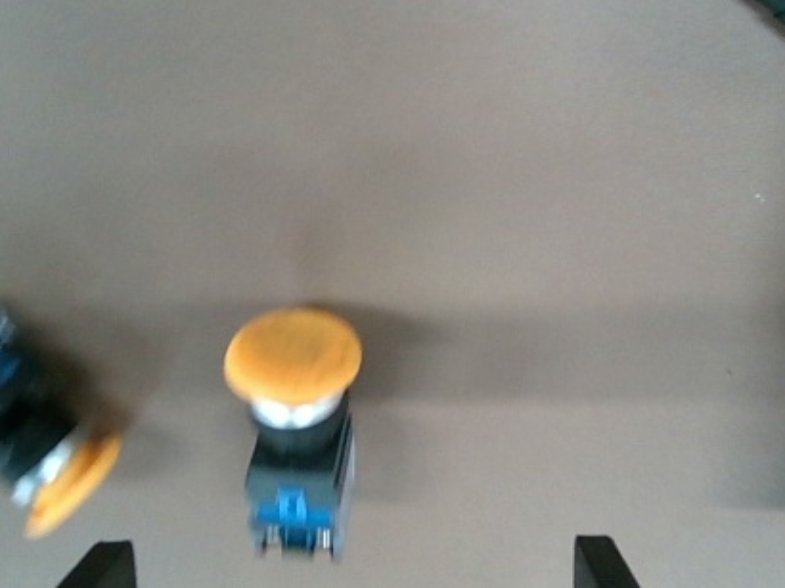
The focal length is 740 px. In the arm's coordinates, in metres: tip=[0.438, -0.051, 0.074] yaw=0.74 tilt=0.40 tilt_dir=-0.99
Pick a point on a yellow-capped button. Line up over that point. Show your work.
Yellow-capped button: at (295, 357)
Going straight down, the gripper lands at: (391, 340)
Offset right in the image ≈ -0.025 m
Offset up in the image ≈ 0.012 m, ignoring height (the point only appears below the landing spot because of the viewpoint)
Image right, in the arm's axes = (cos(yaw), sin(yaw)) = (cos(0.74), sin(0.74)) = (0.738, 0.674)
Image up, in the arm's axes = (-sin(yaw), cos(yaw)) = (-0.674, 0.738)
Move = offset right × image right + offset up × image up = -0.025 × (0.738, 0.674) + 0.012 × (-0.674, 0.738) = (-0.027, -0.008) m
Target = tip + move = (0.438, -0.051) + (-0.027, -0.008) = (0.411, -0.059) m
Distance to move = √((-0.027)² + (-0.008)²) = 0.028 m
Lined up already (within 0.02 m)? 0.028 ≥ 0.02, so no
